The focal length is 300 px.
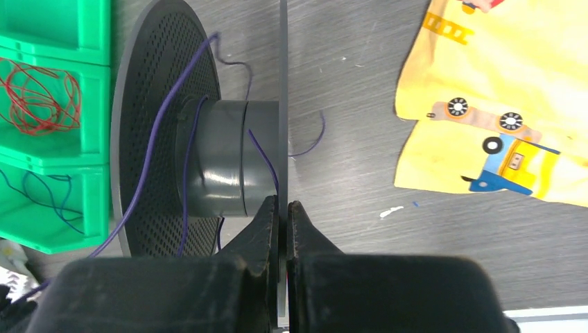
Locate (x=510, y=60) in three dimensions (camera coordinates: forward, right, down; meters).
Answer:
(0.251, 0.187, -0.093)

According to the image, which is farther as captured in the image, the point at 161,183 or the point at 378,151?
the point at 378,151

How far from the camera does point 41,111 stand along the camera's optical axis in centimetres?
39.7

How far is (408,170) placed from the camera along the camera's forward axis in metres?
0.328

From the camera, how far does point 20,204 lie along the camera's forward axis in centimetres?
44.2

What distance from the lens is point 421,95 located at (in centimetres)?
29.9

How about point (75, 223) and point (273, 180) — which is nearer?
point (273, 180)

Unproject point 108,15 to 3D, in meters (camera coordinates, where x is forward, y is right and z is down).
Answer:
(0.323, -0.198, -0.168)

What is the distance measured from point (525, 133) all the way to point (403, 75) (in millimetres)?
126

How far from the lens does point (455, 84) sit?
280 mm

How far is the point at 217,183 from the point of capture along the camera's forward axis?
0.164m

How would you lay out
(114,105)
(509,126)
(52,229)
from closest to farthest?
(114,105), (509,126), (52,229)

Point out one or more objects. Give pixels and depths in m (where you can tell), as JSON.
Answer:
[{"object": "thin purple cable", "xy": [156, 127]}, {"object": "thin solid flange", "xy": [282, 69], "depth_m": 0.118}]

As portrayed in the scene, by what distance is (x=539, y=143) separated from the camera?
11.03 inches

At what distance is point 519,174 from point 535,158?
0.81 inches

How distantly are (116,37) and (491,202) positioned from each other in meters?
0.470

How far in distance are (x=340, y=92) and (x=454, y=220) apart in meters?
0.192

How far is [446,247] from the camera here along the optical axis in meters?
0.348
